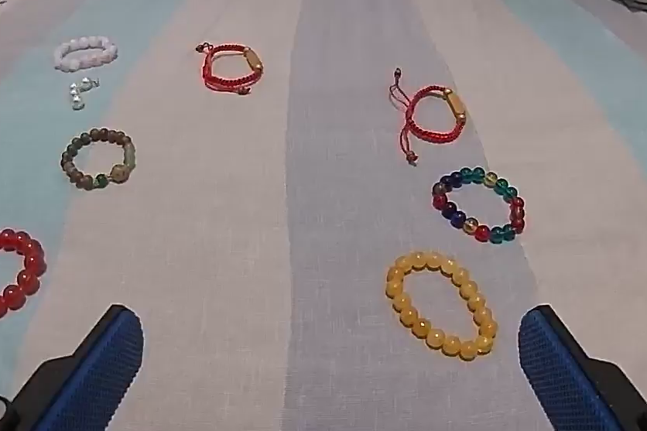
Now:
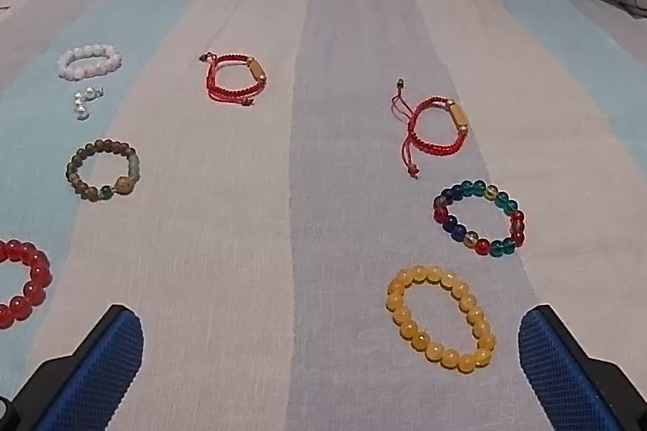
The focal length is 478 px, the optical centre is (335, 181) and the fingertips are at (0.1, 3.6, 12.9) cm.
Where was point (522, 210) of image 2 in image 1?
[522, 197]
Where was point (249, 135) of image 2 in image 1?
[245, 125]
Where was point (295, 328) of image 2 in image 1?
[291, 318]
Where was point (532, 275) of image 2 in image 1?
[532, 263]
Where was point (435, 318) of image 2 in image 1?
[435, 305]
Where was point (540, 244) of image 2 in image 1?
[539, 234]
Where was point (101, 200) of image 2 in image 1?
[96, 188]
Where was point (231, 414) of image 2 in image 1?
[226, 405]
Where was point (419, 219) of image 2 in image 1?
[416, 207]
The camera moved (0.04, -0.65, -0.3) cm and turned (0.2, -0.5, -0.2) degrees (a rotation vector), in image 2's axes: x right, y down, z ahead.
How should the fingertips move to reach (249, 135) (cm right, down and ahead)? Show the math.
Same point in image 1: (245, 125)
Lens distortion: small
With the camera's turn undone = (245, 125) rotated by (-0.2, 0.5, 0.2) degrees = (250, 126)
Disparity in y = 126 − 135 = -9 px, too small to triangulate
Depth by eye ≈ 36.7 cm
Right of the camera = (x − centre x) × depth ÷ focal length = (249 − 335) × 36.7 ÷ 478 = -6.6 cm
Down from the camera = (y − centre y) × depth ÷ focal length = (135 − 181) × 36.7 ÷ 478 = -3.5 cm
From the fingertips = (right, down, depth) − fingertips = (-6.6, -3.5, 36.7) − (0.1, 3.6, 12.9) = (-6.7, -7.1, 23.8) cm
Is that point where the fingertips would close? no
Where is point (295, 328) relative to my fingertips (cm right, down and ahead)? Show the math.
Same point in image 1: (291, 318)
Lens distortion: small
With the camera's turn undone = (291, 318) rotated by (-0.2, 0.5, 0.2) degrees = (295, 320)
Disparity in y = 320 − 328 = -8 px, too small to triangulate
Depth by eye ≈ 25.5 cm
Right of the camera ≈ -2.3 cm
Down from the camera ≈ 8.1 cm
From the fingertips = (right, down, depth) − fingertips = (-2.3, 8.1, 25.5) − (0.1, 3.6, 12.9) = (-2.4, 4.5, 12.6) cm
Is that point where the fingertips would close? no
